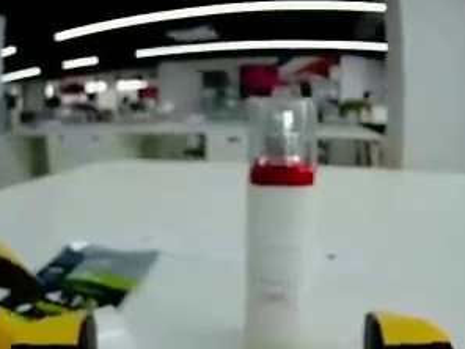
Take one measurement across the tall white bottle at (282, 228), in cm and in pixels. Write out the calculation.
Actual size ≈ 3.7 cm
Edges: (248, 227), (312, 229)
Apparent size = √((312 − 248)² + (229 − 227)²) = 64 px
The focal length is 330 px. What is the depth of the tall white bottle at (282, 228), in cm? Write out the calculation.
Distance from the camera = focal length × actual size / apparent size = 330 × 3.7 / 64 = 19.1 cm
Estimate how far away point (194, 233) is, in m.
0.451
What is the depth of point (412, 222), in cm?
46.3
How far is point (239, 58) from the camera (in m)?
4.575
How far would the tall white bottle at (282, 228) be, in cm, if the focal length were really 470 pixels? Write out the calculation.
Distance from the camera = focal length × actual size / apparent size = 470 × 3.7 / 64 = 27.2 cm
